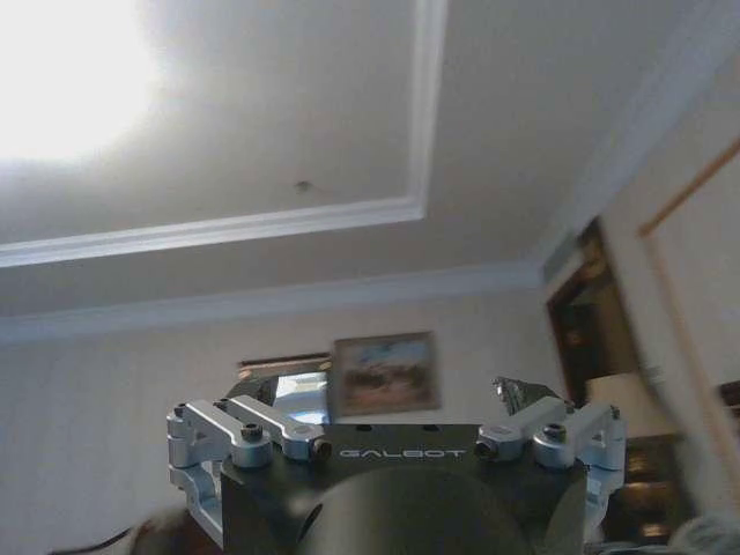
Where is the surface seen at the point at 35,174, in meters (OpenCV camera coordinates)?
(-1.728, -0.560, 2.350)

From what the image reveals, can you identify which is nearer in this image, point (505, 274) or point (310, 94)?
point (310, 94)

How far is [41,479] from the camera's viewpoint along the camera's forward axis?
11.446 feet

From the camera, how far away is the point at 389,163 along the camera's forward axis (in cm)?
258.2

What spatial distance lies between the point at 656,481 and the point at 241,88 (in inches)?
99.88

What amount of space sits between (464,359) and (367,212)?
1475 millimetres

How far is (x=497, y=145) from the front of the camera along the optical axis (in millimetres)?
2346

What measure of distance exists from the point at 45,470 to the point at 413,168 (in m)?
3.621

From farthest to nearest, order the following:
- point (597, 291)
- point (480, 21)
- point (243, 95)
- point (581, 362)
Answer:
1. point (581, 362)
2. point (597, 291)
3. point (243, 95)
4. point (480, 21)

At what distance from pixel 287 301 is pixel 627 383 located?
2613mm

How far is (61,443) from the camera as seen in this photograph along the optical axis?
358.1 centimetres

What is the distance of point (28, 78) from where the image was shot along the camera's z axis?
1795 millimetres

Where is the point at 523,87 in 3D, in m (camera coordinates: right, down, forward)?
(0.695, -0.850, 1.975)

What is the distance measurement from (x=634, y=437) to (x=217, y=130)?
238.2 centimetres

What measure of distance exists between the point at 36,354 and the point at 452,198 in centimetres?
372.3

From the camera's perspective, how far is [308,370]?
361.8 centimetres

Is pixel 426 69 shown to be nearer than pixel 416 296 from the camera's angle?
Yes

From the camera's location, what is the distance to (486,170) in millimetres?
2553

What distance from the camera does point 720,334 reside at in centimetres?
179.1

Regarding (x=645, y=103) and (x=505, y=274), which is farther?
(x=505, y=274)

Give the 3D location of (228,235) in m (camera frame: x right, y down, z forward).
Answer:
(-0.899, -0.300, 2.982)

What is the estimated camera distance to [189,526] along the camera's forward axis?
2841mm

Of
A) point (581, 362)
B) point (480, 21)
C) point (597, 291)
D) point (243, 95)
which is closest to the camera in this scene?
point (480, 21)
